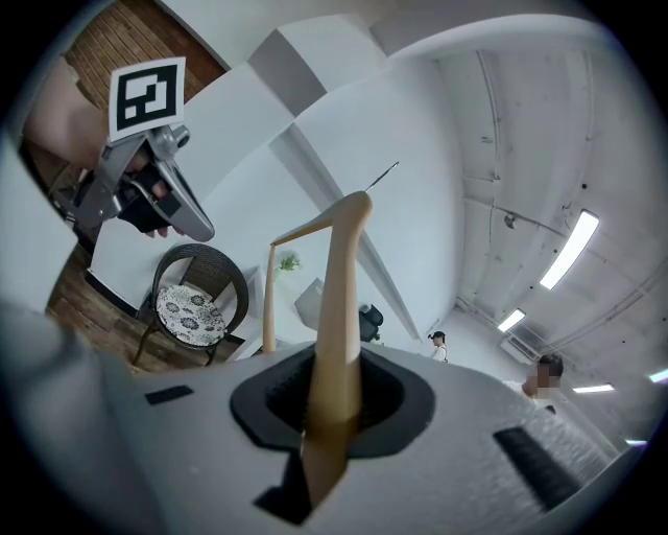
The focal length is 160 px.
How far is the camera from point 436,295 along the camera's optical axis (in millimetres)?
2811

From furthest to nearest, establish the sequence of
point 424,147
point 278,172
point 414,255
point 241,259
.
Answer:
point 414,255
point 424,147
point 241,259
point 278,172

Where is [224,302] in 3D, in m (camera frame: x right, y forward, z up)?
(-0.781, 0.959, -0.269)

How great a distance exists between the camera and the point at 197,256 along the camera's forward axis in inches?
29.04

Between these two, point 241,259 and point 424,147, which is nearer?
point 241,259

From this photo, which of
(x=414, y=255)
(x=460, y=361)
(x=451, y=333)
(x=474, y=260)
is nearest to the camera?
(x=414, y=255)

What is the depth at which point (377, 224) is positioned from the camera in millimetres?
1197

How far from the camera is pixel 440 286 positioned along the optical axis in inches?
106.77

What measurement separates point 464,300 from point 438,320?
95.6 cm

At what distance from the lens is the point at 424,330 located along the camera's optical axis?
3.620 metres

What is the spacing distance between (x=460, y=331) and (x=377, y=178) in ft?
16.568

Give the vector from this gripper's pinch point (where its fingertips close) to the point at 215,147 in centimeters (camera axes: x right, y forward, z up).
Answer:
(-52.1, 38.8, 56.5)

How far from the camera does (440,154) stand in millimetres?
1217

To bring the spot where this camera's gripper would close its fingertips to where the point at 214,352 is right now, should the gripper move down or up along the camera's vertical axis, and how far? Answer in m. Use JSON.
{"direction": "down", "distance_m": 0.421}

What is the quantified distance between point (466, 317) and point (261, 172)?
5.779 m

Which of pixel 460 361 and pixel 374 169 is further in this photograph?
pixel 460 361

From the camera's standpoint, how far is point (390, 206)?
1189 mm

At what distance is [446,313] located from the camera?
4210 mm

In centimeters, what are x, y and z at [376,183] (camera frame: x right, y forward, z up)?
(28.6, 102.5, 57.3)

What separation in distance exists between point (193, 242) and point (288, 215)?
23.74 inches

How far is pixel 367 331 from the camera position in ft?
6.124

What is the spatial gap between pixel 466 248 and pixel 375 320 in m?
2.366

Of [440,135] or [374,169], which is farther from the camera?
[440,135]

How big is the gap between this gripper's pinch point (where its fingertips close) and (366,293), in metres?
1.783

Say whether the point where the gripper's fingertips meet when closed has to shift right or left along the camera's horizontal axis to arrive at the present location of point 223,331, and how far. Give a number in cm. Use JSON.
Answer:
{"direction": "left", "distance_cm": 62.9}

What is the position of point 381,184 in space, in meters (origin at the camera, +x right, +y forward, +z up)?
(0.333, 1.052, 0.583)

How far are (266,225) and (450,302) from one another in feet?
16.204
